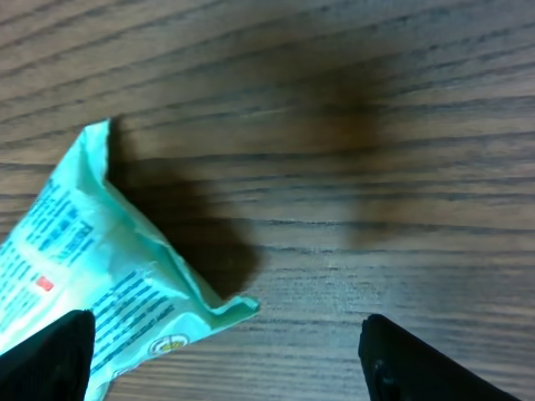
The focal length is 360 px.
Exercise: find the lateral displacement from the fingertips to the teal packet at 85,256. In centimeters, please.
left 4.5 cm
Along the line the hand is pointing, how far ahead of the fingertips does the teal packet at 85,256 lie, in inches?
0.9 in
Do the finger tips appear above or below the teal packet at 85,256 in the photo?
below
